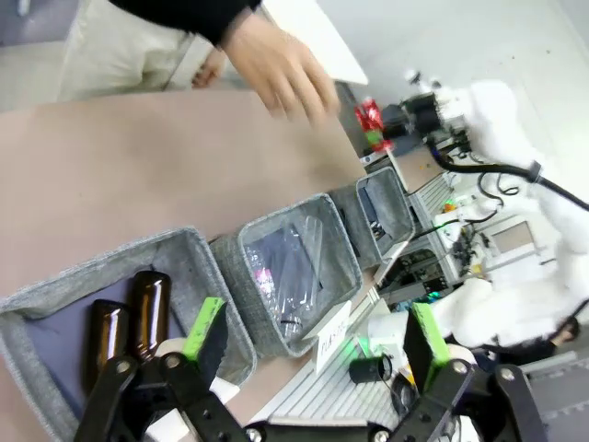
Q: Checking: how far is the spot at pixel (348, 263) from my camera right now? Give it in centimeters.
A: Roughly 70 centimetres from the viewpoint.
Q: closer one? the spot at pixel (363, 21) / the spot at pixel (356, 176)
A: The spot at pixel (356, 176) is in front.
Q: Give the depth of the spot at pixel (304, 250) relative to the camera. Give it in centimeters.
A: Around 71 centimetres.
